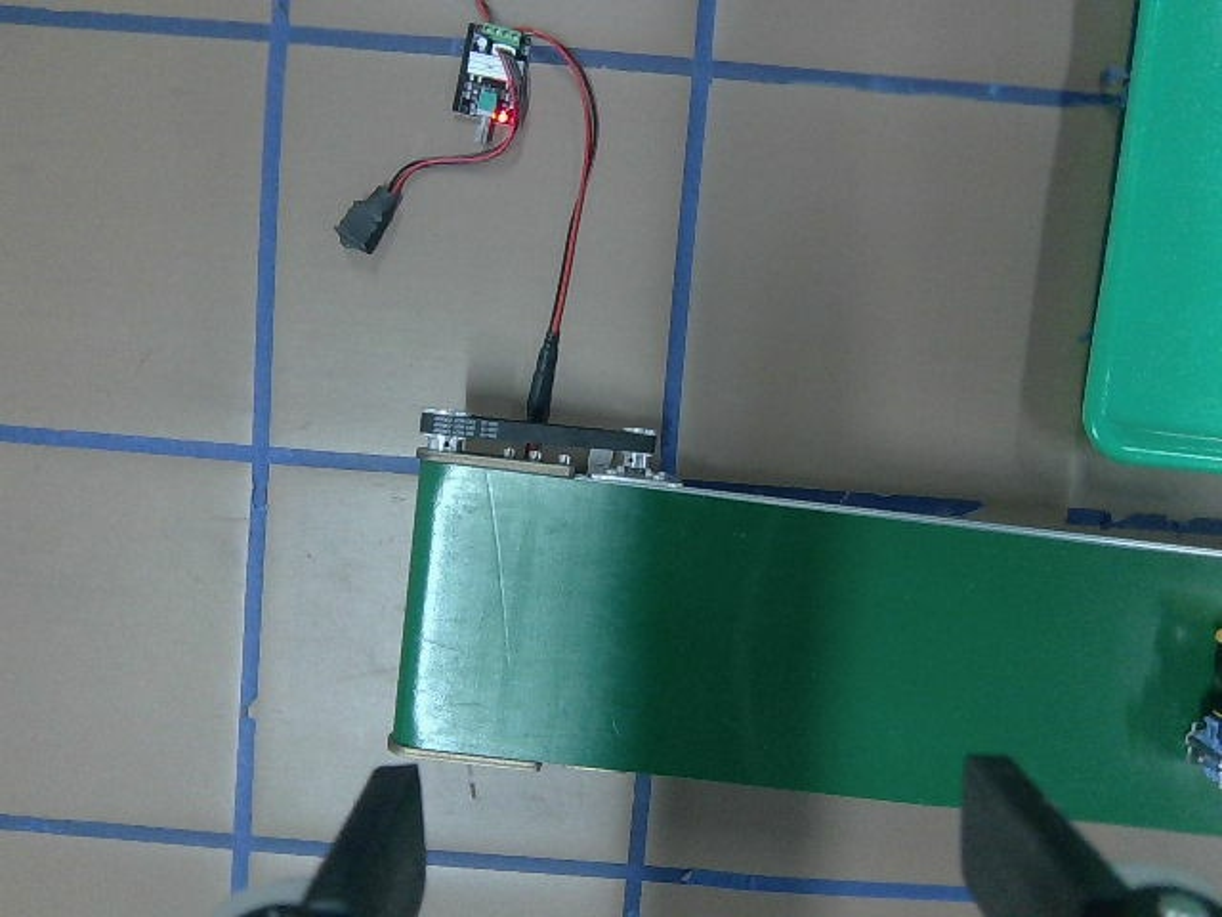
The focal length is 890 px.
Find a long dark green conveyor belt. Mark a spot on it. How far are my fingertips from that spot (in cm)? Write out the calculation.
Where the fingertips would meet: pixel (684, 779), depth ~ 16.0 cm
Long dark green conveyor belt: pixel (596, 625), depth ~ 45.4 cm
Forward = object depth - fingertip depth = 45.4 - 16.0 = 29.4 cm
Right of the fingertips ~ -2.2 cm
Down from the fingertips ~ 2.6 cm
Total distance = sqrt(forward**2 + right**2 + down**2) = sqrt(29.4**2 + (-2.2)**2 + 2.6**2) = 29.6 cm
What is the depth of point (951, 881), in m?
0.543
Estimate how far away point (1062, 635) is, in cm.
45.5
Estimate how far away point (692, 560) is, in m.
0.452
